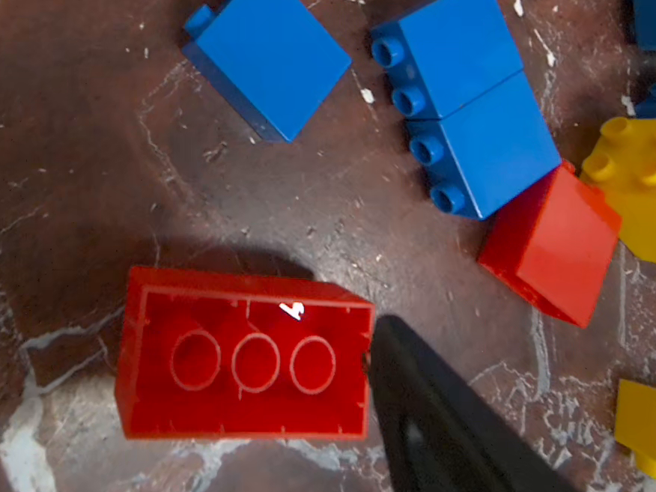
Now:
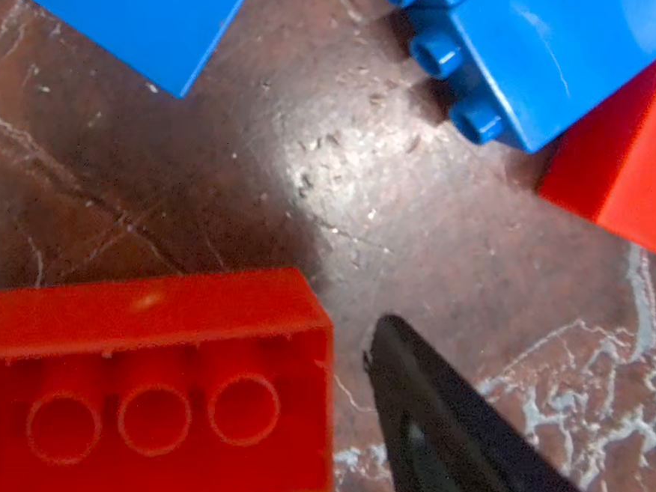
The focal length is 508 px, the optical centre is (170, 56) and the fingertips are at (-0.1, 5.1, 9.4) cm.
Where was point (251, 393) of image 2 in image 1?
[317, 353]
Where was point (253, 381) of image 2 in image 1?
[320, 343]
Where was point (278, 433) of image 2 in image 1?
[332, 387]
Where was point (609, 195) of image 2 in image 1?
[522, 259]
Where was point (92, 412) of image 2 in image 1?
[217, 349]
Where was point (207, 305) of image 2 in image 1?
[296, 282]
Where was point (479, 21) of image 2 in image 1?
[454, 132]
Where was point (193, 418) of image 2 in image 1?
[280, 365]
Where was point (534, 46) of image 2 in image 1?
[483, 153]
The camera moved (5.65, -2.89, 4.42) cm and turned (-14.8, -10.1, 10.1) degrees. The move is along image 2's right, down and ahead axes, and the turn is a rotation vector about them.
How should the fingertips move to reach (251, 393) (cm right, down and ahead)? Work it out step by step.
In image 1: (317, 353)
Lens distortion: small
With the camera's turn undone = (317, 353) rotated by (14.8, 10.1, -10.1) degrees = (438, 176)
Parallax in y = 176 - 393 = -217 px
Pixels from centre = 176 - 56 = 120 px
Depth = (focal length * move down - pixels from centre * move ahead) / parallax = (508 * (-2.89) - 120 * 4.42) / (-217) = (-1468.12 - 530.4) / (-217) = -1998.52 / (-217) = 9.2 cm
Right of the camera: about 1.5 cm
Down from the camera: about 5.7 cm
Offset = (right, down, depth) - fingertips = (1.5, 5.7, 9.2) - (-0.1, 5.1, 9.4) = (1.6, 0.6, -0.2) cm
Would closing now pinch that exact spot? yes
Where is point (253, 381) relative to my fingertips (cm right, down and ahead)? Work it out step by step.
In image 1: (320, 343)
Lens distortion: small
With the camera's turn undone = (320, 343) rotated by (14.8, 10.1, -10.1) degrees = (440, 167)
Parallax in y = 167 - 381 = -214 px
Pixels from centre = 167 - 56 = 111 px
Depth = (focal length * move down - pixels from centre * move ahead) / parallax = (508 * (-2.89) - 111 * 4.42) / (-214) = (-1468.12 - 490.62) / (-214) = -1958.74 / (-214) = 9.2 cm
Right of the camera: about 1.5 cm
Down from the camera: about 5.5 cm
Offset = (right, down, depth) - fingertips = (1.5, 5.5, 9.2) - (-0.1, 5.1, 9.4) = (1.6, 0.4, -0.2) cm
Would closing now pinch that exact spot? yes
